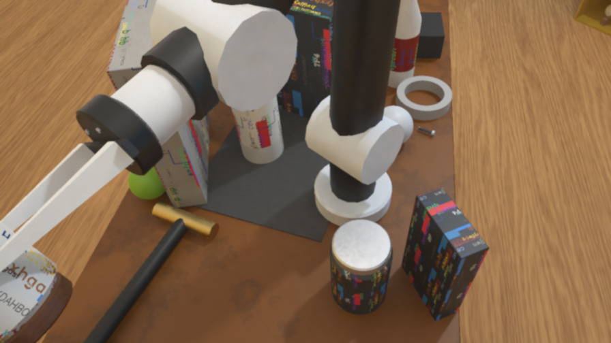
What distance separates the jar at pixel (360,266) from the camera? (Unit: cm) A rough figure will do.
Answer:
50 cm
Estimate the distance between the camera and the point at (560,15). (Unit: cm) A rough figure will do.
Answer:
219 cm
Is it the point at (464,260) or the hammer at pixel (151,265) that's closer to the camera?
Answer:
the point at (464,260)
